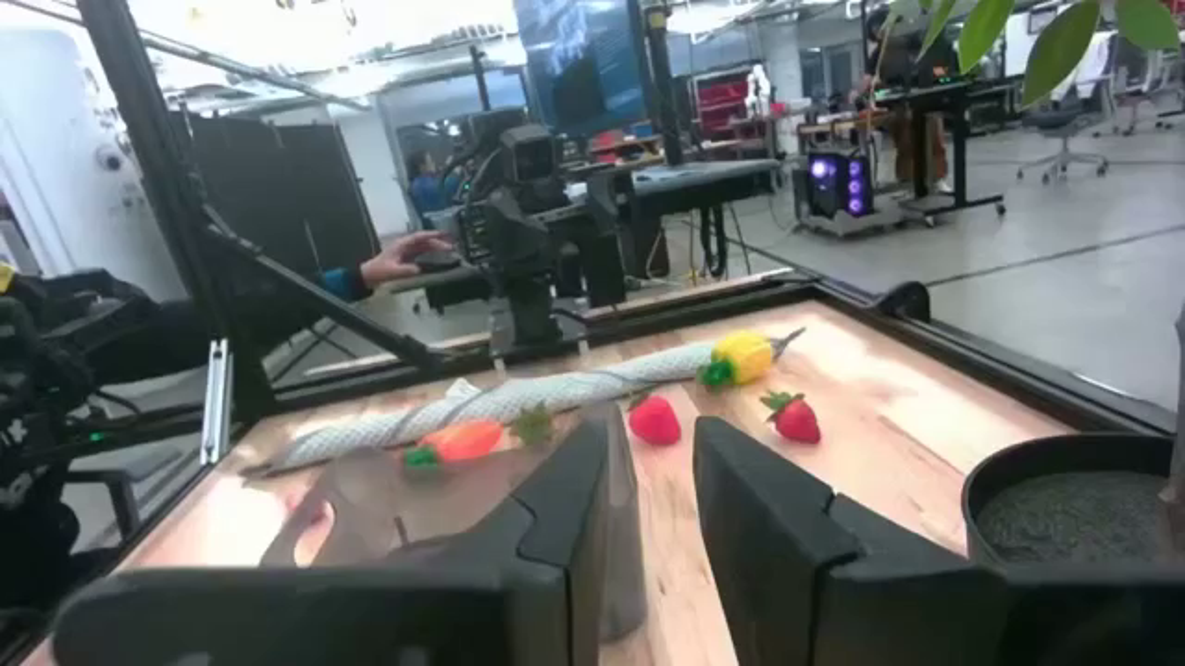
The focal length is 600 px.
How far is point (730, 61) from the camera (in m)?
5.200
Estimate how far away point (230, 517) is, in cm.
51.4
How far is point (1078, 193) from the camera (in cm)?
453.8
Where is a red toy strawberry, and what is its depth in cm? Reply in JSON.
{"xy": [791, 417], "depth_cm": 46.0}
